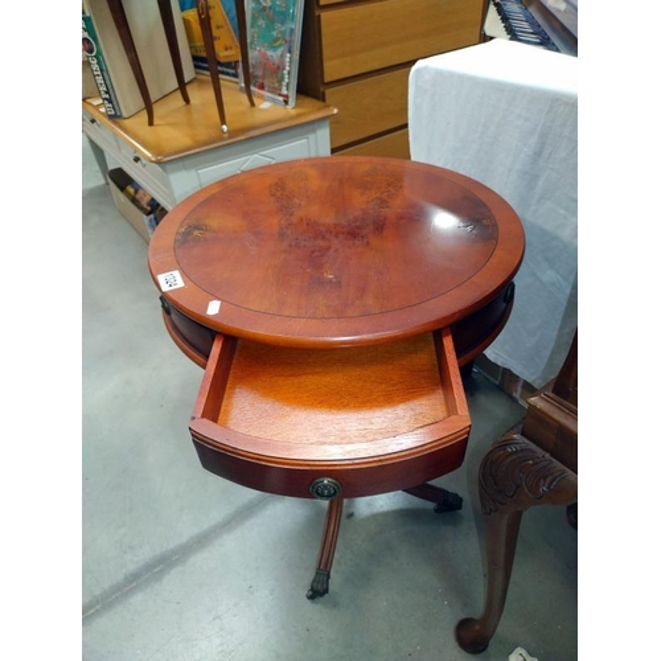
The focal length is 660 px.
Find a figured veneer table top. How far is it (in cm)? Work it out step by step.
Position in the image: (337, 251)
Endpoints: (150, 262), (522, 241)
Apparent size = sqrt((522 - 150)**2 + (262 - 241)**2) = 373 px
True size ~ 53.6 cm
Distance from the camera = focal length * true size / apparent size = 660 * 53.6 / 373 = 94.8 cm
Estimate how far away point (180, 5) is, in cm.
179.5
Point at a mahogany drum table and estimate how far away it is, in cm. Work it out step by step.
Position in the image: (336, 323)
Endpoints: (308, 596), (388, 160)
Apparent size = sqrt((388 - 308)**2 + (596 - 160)**2) = 443 px
True size ~ 59.9 cm
Distance from the camera = focal length * true size / apparent size = 660 * 59.9 / 443 = 89.2 cm
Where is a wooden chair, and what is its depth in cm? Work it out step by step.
Position in the image: (526, 487)
Endpoints: (466, 651), (577, 331)
Apparent size = sqrt((577 - 466)**2 + (651 - 331)**2) = 339 px
True size ~ 40.9 cm
Distance from the camera = focal length * true size / apparent size = 660 * 40.9 / 339 = 79.6 cm
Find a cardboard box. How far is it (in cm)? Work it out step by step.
Position in the image: (135, 204)
Endpoints: (111, 169), (154, 229)
Apparent size = sqrt((154 - 111)**2 + (229 - 169)**2) = 74 px
True size ~ 25.7 cm
Distance from the camera = focal length * true size / apparent size = 660 * 25.7 / 74 = 229.2 cm
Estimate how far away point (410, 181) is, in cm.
110.3
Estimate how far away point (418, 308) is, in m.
0.840
